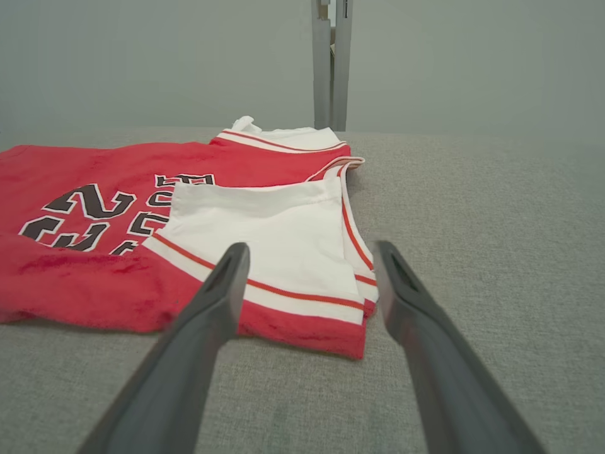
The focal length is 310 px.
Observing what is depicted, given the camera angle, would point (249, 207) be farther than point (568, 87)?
No

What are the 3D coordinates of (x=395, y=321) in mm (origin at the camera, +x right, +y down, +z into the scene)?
(26, 26, 87)

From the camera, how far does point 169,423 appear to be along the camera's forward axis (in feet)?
0.181

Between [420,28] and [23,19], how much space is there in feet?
2.876

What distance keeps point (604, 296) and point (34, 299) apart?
37.2 cm

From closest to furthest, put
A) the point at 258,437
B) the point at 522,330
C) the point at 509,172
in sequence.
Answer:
the point at 258,437 < the point at 522,330 < the point at 509,172

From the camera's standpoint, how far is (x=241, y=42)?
642mm

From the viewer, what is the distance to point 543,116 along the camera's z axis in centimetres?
62.4

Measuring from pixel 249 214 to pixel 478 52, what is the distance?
0.588 meters

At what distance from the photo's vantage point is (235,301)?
0.088m

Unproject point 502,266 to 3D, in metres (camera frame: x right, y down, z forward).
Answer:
(0.144, 0.028, 0.224)

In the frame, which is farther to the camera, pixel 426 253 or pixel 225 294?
pixel 426 253

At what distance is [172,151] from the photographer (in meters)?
0.348

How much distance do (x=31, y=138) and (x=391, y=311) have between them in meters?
0.599

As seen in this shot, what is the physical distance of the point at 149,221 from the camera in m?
0.264

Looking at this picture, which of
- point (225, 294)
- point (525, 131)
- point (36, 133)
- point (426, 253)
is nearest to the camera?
point (225, 294)

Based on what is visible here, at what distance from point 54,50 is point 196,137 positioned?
0.611m

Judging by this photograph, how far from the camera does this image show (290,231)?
0.235 metres

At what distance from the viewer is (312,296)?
18.7 cm

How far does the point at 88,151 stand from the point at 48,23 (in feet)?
1.895

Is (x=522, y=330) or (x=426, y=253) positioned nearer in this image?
(x=522, y=330)

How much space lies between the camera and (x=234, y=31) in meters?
0.630

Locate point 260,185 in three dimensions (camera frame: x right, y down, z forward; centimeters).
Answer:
(-3.9, -4.0, 29.6)
